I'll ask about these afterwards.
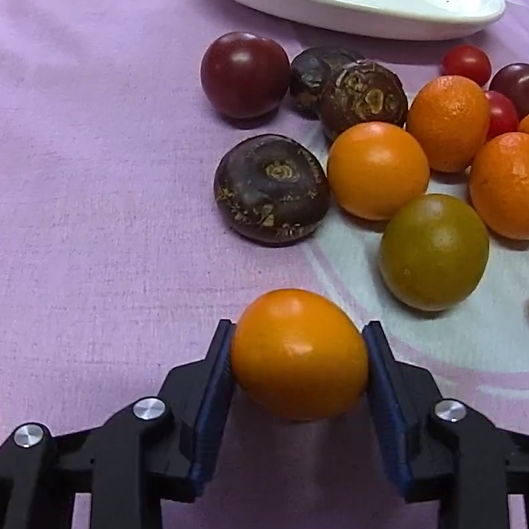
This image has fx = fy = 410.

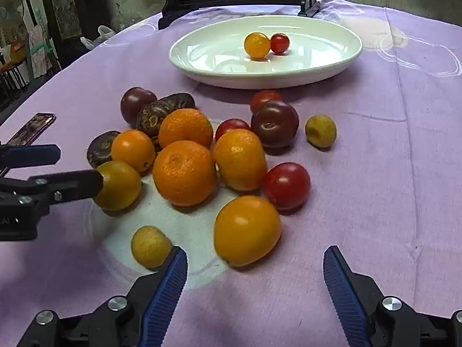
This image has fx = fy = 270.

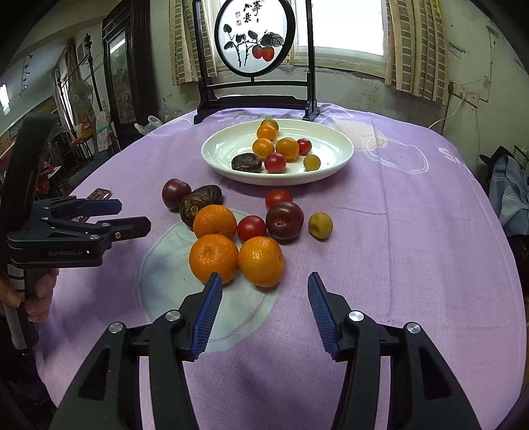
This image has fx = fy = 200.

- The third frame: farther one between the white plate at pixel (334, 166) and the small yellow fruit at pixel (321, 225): The white plate.
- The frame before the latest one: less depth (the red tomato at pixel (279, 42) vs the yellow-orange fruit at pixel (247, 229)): The yellow-orange fruit.
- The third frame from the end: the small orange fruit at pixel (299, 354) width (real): 3.5 centimetres.
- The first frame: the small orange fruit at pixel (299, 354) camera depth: 9.5 centimetres.
